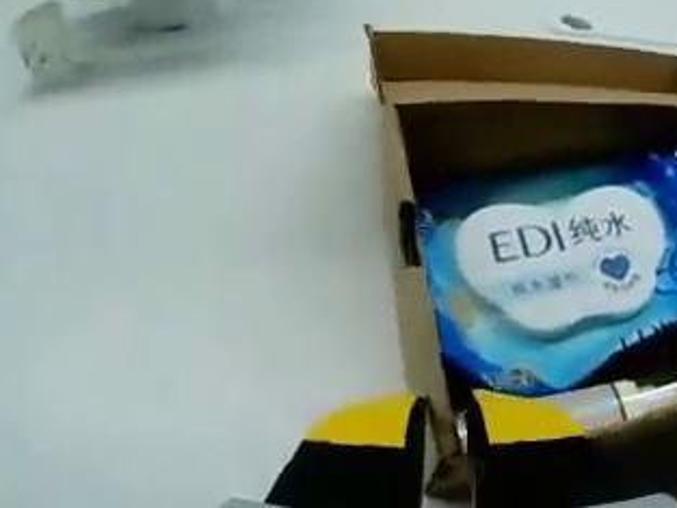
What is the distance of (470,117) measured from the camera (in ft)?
0.66

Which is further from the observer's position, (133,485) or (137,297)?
(137,297)

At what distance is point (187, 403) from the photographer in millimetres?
215

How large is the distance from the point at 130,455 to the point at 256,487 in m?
0.07

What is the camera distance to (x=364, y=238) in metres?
0.27

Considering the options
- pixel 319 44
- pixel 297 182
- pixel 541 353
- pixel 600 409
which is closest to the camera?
pixel 600 409

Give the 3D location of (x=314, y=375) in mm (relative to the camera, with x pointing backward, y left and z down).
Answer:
(-220, 13, 59)

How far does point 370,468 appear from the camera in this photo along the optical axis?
0.08 m

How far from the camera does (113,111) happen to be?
0.38 meters

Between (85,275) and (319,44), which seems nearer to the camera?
(85,275)

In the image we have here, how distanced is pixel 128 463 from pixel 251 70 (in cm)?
33.6

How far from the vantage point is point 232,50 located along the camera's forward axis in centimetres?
42.3

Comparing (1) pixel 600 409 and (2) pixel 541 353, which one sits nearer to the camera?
(1) pixel 600 409

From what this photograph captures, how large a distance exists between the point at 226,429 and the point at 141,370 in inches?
2.31

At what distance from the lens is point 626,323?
0.586 ft

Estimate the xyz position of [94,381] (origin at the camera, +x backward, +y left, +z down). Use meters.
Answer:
(-0.223, 0.140, 0.073)

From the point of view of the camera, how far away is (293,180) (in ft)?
0.99

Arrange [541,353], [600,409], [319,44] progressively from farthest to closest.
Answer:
[319,44], [541,353], [600,409]

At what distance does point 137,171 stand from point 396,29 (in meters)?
0.30

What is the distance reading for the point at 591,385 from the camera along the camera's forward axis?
17.8 centimetres

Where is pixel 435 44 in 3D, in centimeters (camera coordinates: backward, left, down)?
(-31.7, -7.0, -16.0)

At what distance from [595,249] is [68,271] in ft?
1.04

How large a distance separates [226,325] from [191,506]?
0.322 feet
